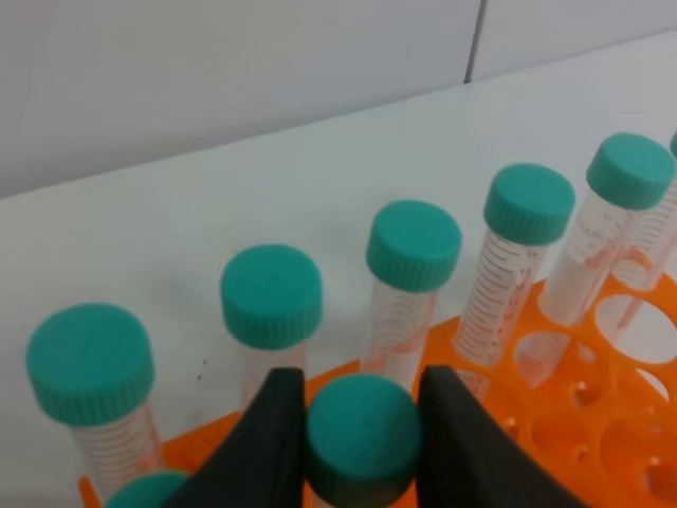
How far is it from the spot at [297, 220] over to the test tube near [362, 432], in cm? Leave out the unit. 27.0
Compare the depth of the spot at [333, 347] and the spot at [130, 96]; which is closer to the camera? spot at [333, 347]
